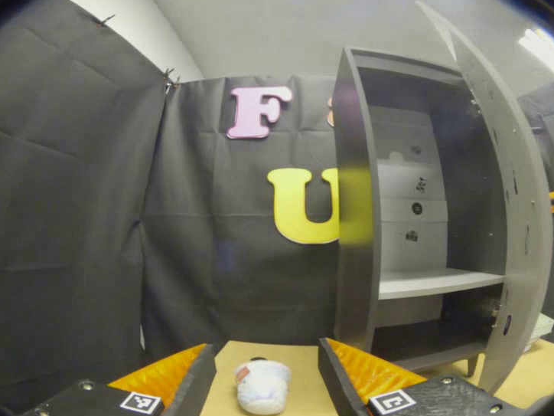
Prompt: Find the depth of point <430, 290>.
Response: About 42.5 cm.

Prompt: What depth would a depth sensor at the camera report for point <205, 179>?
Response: About 106.6 cm.

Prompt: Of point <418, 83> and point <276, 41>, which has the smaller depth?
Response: Point <418, 83>.

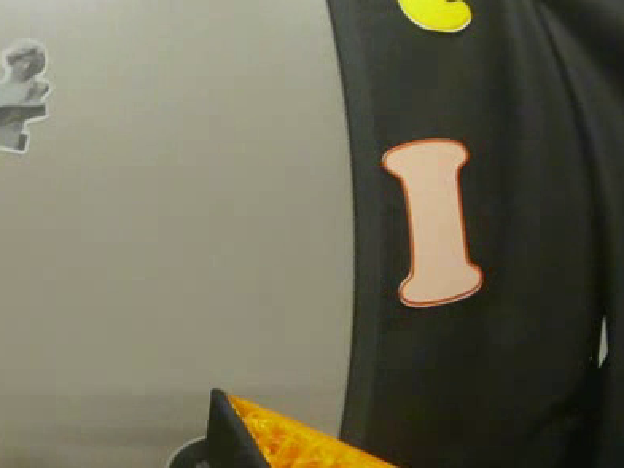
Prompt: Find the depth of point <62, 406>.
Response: About 21.7 cm.

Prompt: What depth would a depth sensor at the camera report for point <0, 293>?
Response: About 20.0 cm.

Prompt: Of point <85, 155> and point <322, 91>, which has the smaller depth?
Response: Point <85, 155>.

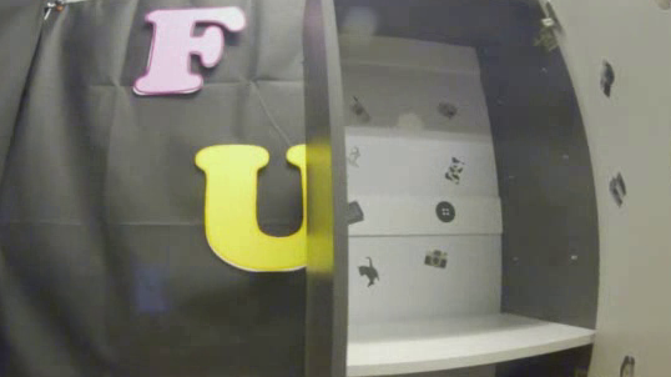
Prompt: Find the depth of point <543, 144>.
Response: About 65.0 cm.

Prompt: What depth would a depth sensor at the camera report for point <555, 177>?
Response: About 61.4 cm.

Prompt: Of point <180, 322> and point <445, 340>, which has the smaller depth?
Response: Point <445, 340>.

